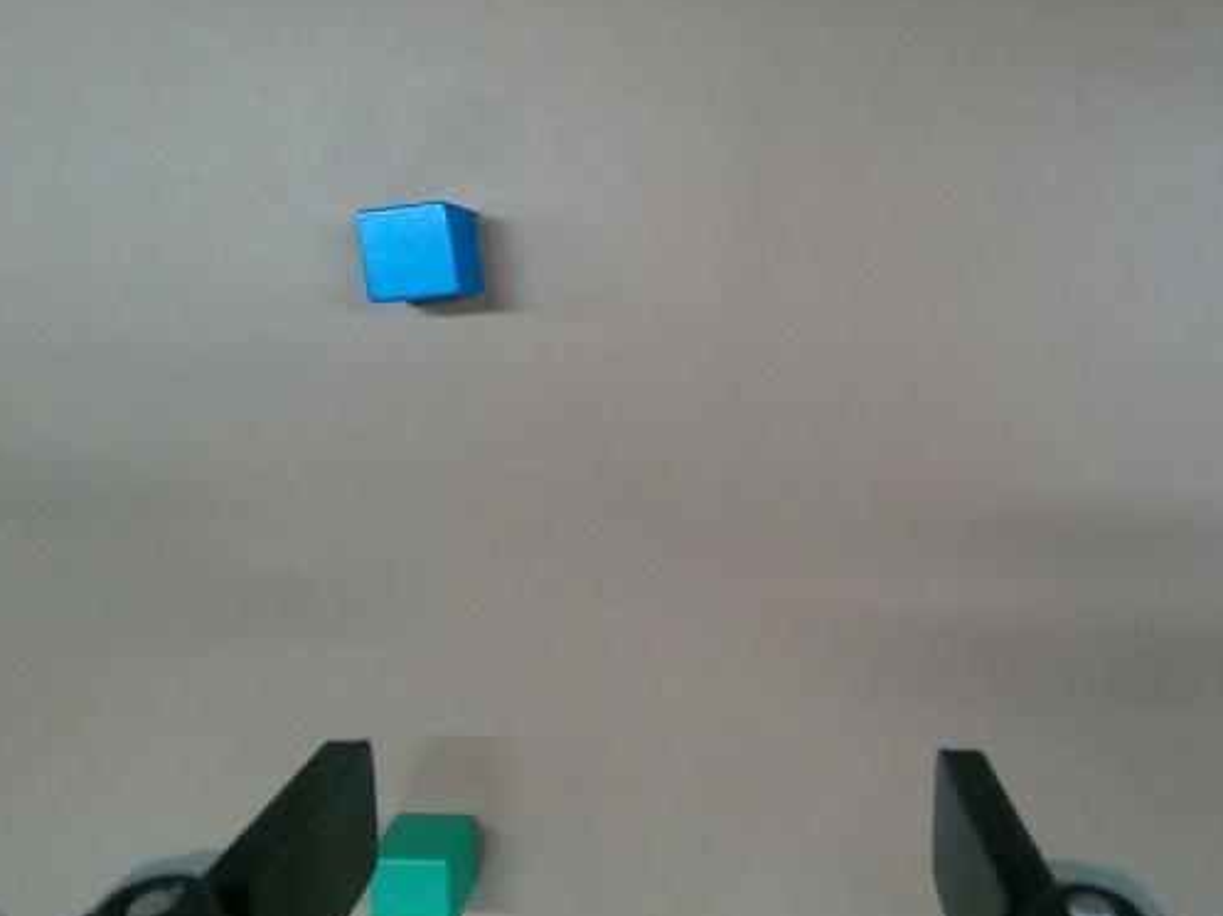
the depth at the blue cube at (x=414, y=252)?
around 0.498 metres

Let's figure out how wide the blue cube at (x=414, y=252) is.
around 0.064 metres

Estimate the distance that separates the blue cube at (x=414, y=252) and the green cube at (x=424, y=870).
around 0.350 metres

